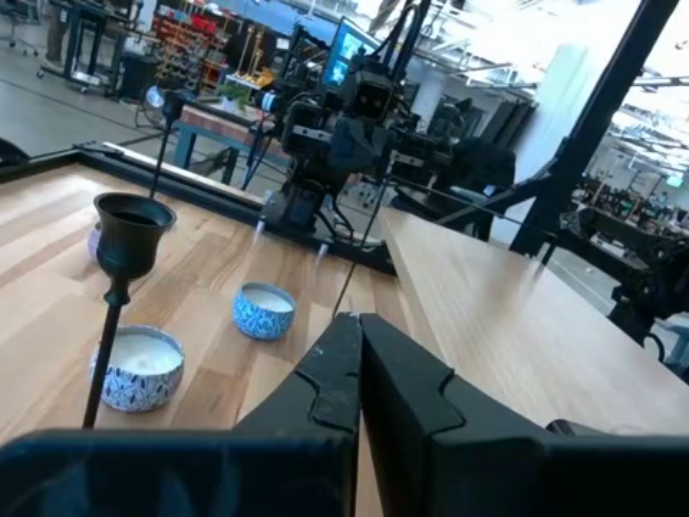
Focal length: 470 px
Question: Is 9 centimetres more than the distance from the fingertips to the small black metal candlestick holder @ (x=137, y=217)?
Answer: No.

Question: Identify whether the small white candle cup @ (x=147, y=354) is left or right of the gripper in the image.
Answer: left

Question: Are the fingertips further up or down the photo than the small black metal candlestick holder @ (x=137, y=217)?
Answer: Down.

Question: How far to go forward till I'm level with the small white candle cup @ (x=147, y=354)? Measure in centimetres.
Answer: 19.9

